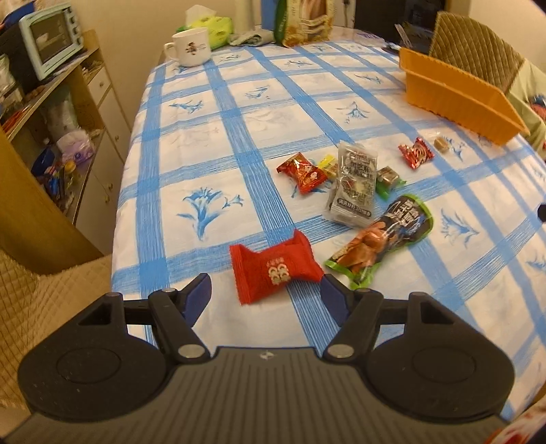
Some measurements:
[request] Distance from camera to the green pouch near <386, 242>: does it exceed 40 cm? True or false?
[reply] False
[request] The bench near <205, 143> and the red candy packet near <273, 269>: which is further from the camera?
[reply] The bench
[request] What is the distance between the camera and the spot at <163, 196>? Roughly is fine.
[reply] 26 cm
